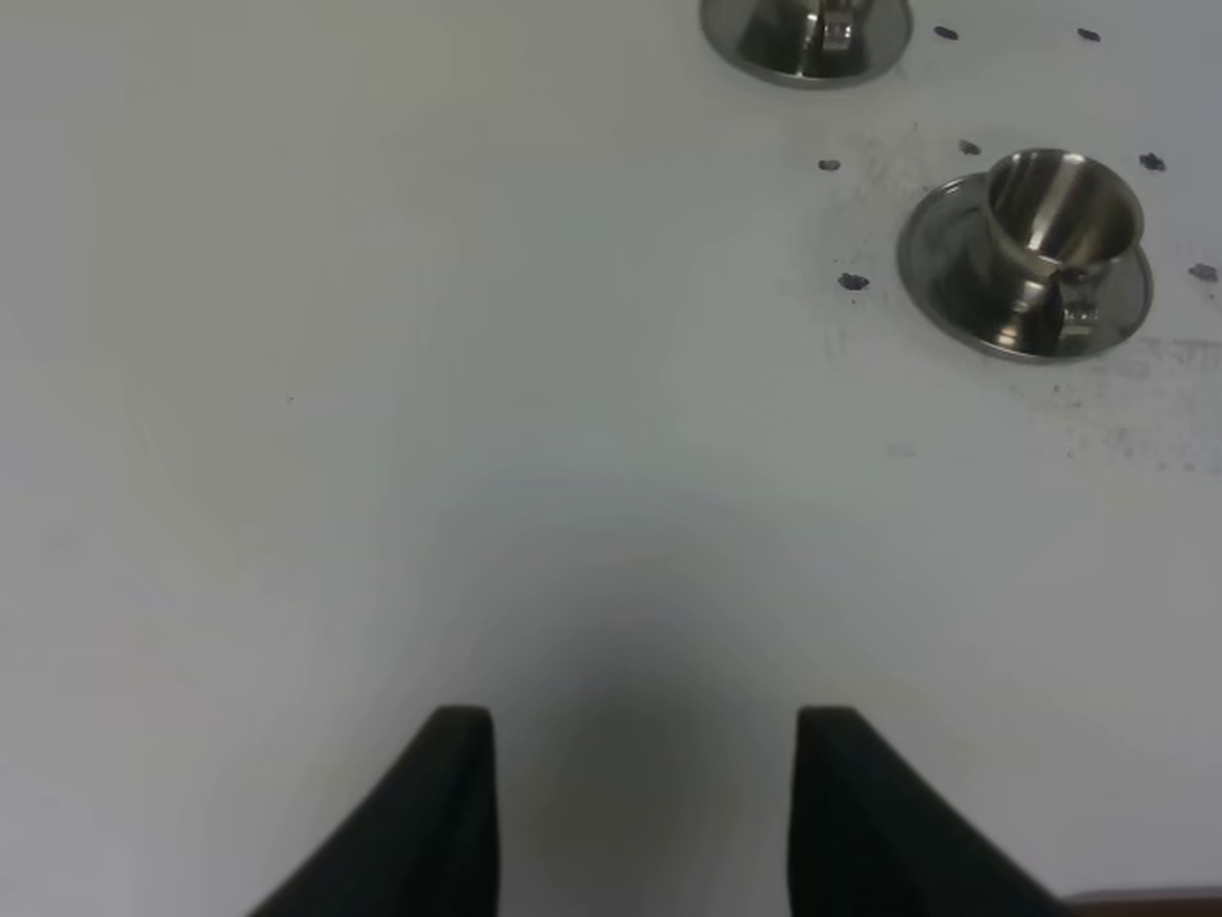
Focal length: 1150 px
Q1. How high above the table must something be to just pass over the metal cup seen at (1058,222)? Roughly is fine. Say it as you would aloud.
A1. four centimetres

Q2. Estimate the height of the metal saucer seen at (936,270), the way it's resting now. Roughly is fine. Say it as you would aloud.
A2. two centimetres

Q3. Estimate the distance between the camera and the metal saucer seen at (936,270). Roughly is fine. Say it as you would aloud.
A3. forty-four centimetres

